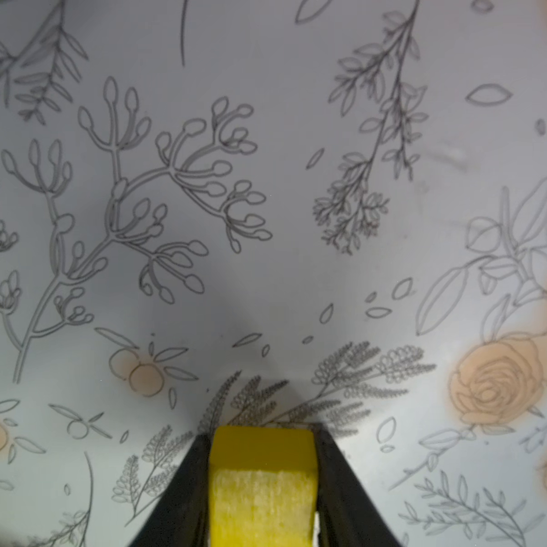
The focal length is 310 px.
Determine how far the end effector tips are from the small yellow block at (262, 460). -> Approx. 1.3 cm
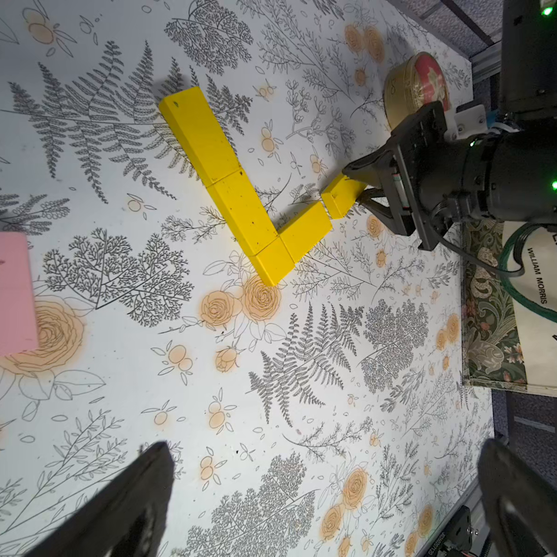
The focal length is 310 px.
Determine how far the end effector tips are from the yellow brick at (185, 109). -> Approx. 22.6 cm
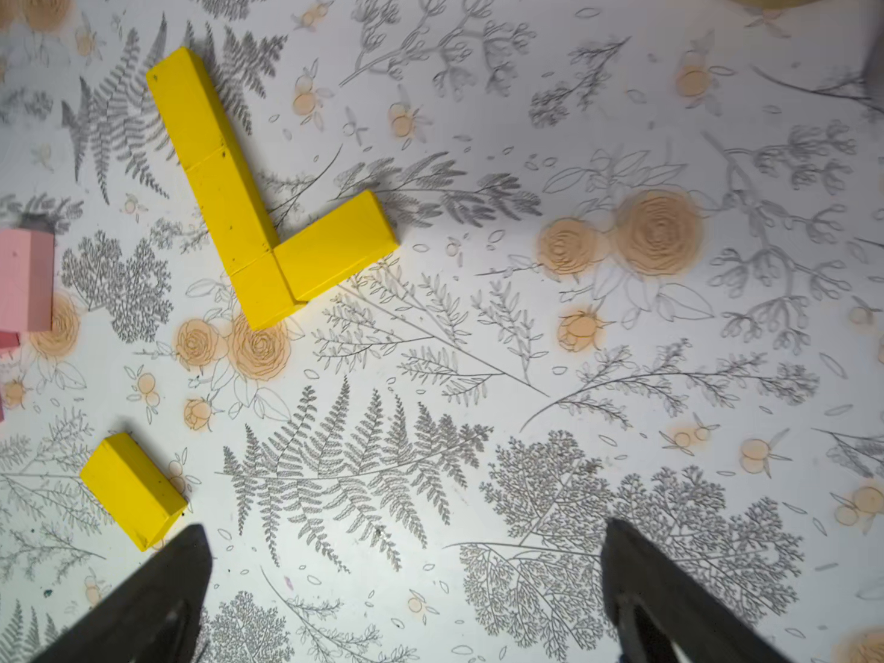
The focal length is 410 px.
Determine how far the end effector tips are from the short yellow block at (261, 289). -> Approx. 15.9 cm
